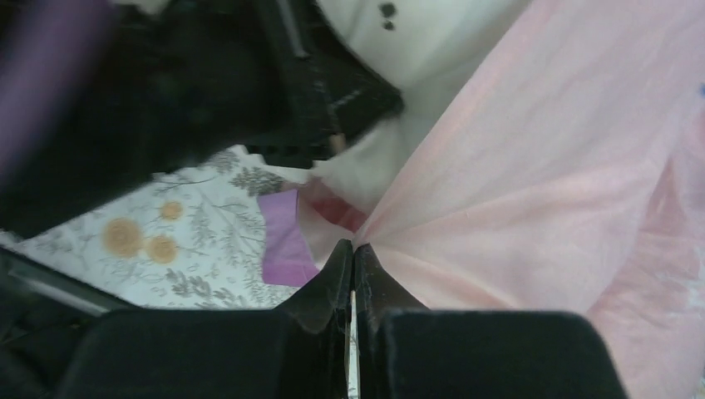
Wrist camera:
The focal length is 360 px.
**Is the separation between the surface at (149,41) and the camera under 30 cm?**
Yes

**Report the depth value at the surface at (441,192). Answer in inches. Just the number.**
9.7

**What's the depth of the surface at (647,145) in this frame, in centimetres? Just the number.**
29.2

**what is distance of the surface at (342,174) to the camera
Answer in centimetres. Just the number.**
28.8

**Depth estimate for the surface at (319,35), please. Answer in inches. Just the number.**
7.1

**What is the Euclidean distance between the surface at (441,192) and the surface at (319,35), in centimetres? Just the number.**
12.6

